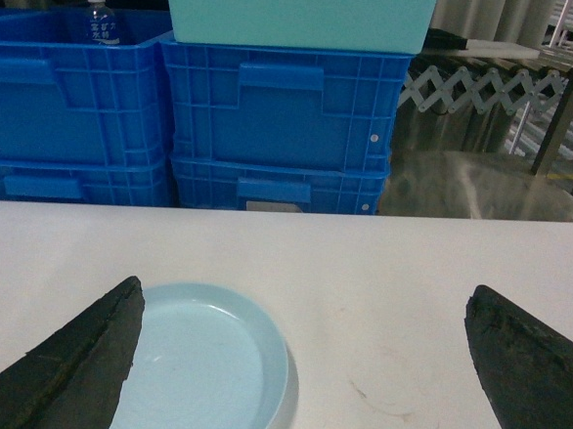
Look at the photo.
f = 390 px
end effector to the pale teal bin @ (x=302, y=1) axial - 41.7 centimeters
